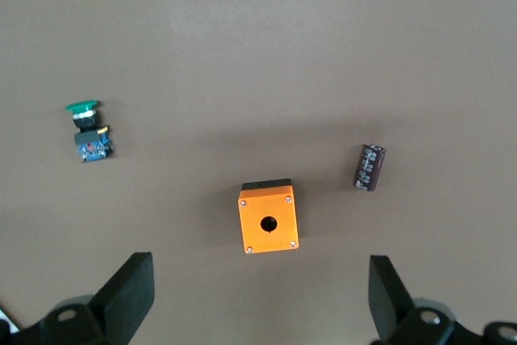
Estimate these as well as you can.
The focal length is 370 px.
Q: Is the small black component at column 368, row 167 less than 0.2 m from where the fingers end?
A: no
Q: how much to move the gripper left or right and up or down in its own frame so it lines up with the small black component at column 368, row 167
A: 0.125 m to the right, 0.032 m down
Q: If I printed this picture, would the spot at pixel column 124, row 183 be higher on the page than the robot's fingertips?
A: yes
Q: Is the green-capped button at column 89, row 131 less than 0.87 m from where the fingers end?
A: yes
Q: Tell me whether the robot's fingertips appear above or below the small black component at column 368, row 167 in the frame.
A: below
